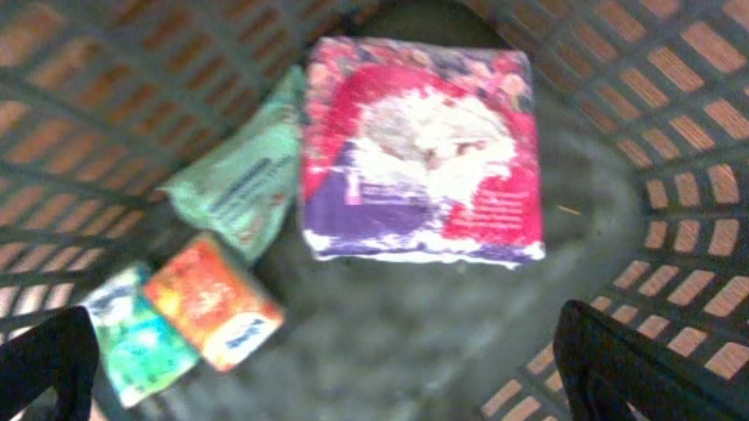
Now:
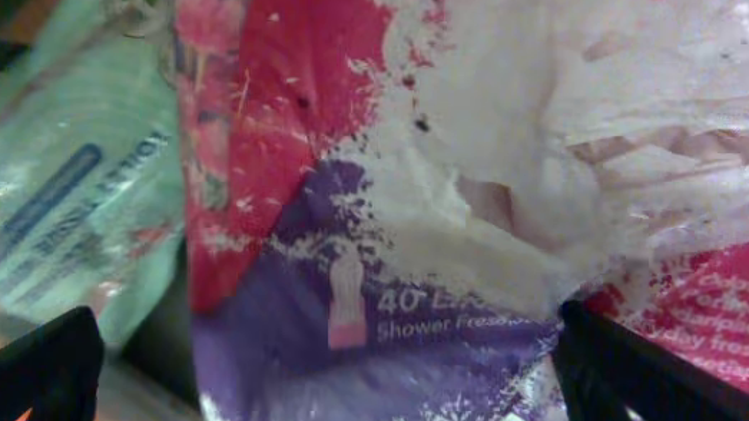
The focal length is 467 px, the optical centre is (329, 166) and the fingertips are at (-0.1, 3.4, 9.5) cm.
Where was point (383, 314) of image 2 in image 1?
[365, 194]
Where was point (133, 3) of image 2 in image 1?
[286, 113]
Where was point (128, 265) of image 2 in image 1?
[270, 209]
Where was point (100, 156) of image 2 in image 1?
[270, 162]
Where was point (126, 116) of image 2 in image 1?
[280, 148]
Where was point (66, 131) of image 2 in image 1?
[259, 152]
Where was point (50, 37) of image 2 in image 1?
[253, 123]
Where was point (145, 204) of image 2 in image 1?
[280, 184]
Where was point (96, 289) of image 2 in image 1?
[256, 218]
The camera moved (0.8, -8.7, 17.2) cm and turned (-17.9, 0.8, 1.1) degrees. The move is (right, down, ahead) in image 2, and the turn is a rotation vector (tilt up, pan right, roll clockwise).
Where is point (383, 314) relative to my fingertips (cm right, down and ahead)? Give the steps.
Same point in image 1: (365, 194)
Lens distortion: small
With the camera's turn undone = (365, 194) rotated by (17.9, -0.8, -1.1) degrees = (359, 45)
Shift in y = 45 - 314 = -269 px
Pixels from centre = 45 - 166 = -121 px
Depth = (focal length × move down - pixels from centre × move ahead) / shift = (467 × (-8.7) - (-121) × 17.2) / (-269) = (-4062.9 - (-2081.2)) / (-269) = -1981.7 / (-269) = 7.4 cm
Right of the camera = (x - centre x) × depth / focal length = (383 - 329) × 7.4 / 467 = 0.9 cm
Down from the camera = (y - centre y) × depth / focal length = (314 - 166) × 7.4 / 467 = 2.3 cm
Offset = (right, down, depth) - fingertips = (0.9, 2.3, 7.4) - (-0.1, 3.4, 9.5) = (1.0, -1.1, -2.1) cm
Is that point where the fingertips would close? no
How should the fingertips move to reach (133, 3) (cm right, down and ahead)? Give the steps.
Same point in image 1: (286, 113)
Lens distortion: small
With the camera's turn undone = (286, 113) rotated by (17.9, -0.8, -1.1) degrees = (273, -45)
Shift in x = 273 - 133 = 140 px
Pixels from centre = 273 - 329 = -56 px
Depth = (focal length × move right - pixels from centre × move ahead) / shift = (467 × 0.8 - (-56) × 17.2) / 140 = (373.6 - (-963.2)) / 140 = 1336.8 / 140 = 9.5 cm
Right of the camera = (x - centre x) × depth / focal length = (133 - 329) × 9.5 / 467 = -4.0 cm
Down from the camera = (y - centre y) × depth / focal length = (3 - 166) × 9.5 / 467 = -3.3 cm
Offset = (right, down, depth) - fingertips = (-4.0, -3.3, 9.5) - (-0.1, 3.4, 9.5) = (-3.9, -6.7, 0.0) cm
Is that point where the fingertips would close? no
